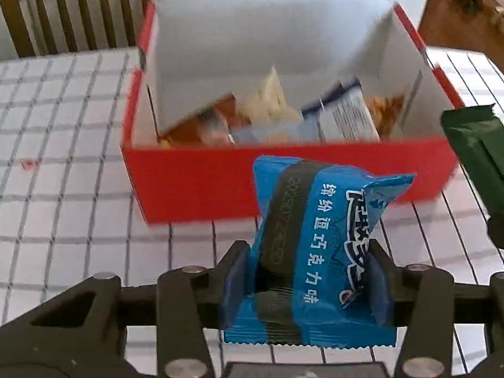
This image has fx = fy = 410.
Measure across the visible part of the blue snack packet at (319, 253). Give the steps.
Actual size ≈ 6.3 cm
Opposite edges: (309, 344), (329, 164)
Size in pixels = √((329 - 309)² + (344 - 164)²) = 181 px
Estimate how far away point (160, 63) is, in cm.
43.3
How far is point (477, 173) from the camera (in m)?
0.187
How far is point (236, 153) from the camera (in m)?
0.273
